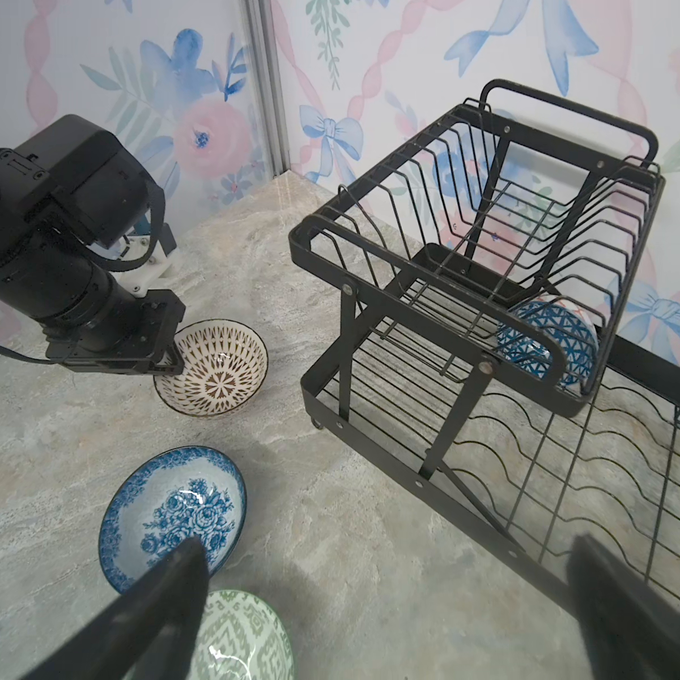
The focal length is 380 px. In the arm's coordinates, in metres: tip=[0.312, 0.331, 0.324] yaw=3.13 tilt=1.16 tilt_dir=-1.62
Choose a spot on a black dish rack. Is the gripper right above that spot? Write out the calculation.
Black dish rack: at (559, 451)
Where the gripper would land: (355, 643)
Error right in the image ~ 0.218 m
Error up in the image ~ 0.158 m
Image right, in the arm's axes = (cos(yaw), sin(yaw)) = (cos(3.13), sin(3.13)) = (-1.000, 0.012)
Image up, in the arm's axes = (-sin(yaw), cos(yaw)) = (-0.012, -1.000)
Move = error right * image right + error up * image up = 0.218 * (-1.000, 0.012) + 0.158 * (-0.012, -1.000) = (-0.220, -0.155) m
New position = tip + move = (0.312, 0.331) + (-0.220, -0.155) = (0.092, 0.176) m
Distance to move = sqrt((-0.220)**2 + (-0.155)**2) = 0.269 m
Lined up (within 0.02 m)? 0.269 >= 0.02, so no
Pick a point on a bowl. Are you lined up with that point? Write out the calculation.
Bowl: at (226, 360)
Where the gripper would land: (355, 643)
Error right in the image ~ -0.174 m
Error up in the image ~ 0.265 m
Image right, in the arm's axes = (cos(yaw), sin(yaw)) = (cos(3.13), sin(3.13)) = (-1.000, 0.012)
Image up, in the arm's axes = (-sin(yaw), cos(yaw)) = (-0.012, -1.000)
Move = error right * image right + error up * image up = -0.174 * (-1.000, 0.012) + 0.265 * (-0.012, -1.000) = (0.171, -0.267) m
New position = tip + move = (0.312, 0.331) + (0.171, -0.267) = (0.483, 0.064) m
Distance to move = sqrt(0.171**2 + (-0.267)**2) = 0.317 m
Lined up (within 0.02 m)? 0.317 >= 0.02, so no
